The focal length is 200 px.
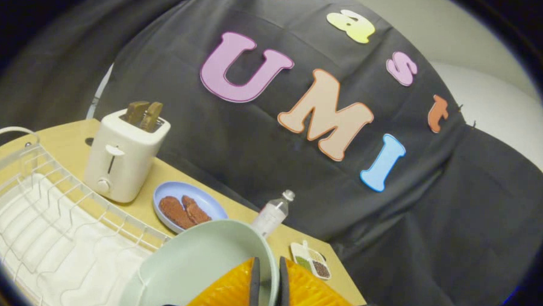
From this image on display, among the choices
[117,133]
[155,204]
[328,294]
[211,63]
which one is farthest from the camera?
[211,63]

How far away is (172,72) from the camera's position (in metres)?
0.655

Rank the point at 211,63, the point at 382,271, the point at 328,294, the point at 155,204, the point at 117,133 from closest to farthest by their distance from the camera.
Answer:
the point at 328,294
the point at 117,133
the point at 155,204
the point at 211,63
the point at 382,271

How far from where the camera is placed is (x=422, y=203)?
2.948 ft

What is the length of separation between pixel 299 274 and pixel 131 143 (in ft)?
1.104

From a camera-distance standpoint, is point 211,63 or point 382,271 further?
point 382,271

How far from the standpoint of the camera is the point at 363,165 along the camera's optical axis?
827 millimetres

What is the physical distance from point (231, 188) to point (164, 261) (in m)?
0.591

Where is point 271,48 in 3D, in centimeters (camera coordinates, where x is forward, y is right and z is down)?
(69.6, 0.0, -49.1)

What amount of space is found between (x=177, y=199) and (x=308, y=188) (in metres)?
0.540

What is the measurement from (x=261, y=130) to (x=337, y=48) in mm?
552

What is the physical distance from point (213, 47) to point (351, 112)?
64.1 cm

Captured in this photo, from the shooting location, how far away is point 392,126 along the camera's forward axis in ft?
2.685

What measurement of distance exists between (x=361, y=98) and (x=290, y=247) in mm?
740

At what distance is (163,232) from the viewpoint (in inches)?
12.74

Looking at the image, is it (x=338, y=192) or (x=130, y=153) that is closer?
(x=130, y=153)

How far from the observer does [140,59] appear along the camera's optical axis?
24.18 inches

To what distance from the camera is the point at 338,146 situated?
79.6 centimetres

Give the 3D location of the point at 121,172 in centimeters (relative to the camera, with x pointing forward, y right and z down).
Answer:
(28.6, -27.6, 2.7)

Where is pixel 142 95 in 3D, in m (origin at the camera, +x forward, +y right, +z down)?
(0.652, -0.517, -0.294)

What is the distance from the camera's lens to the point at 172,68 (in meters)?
0.652

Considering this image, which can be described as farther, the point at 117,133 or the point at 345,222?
the point at 345,222

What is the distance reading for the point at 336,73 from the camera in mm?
747
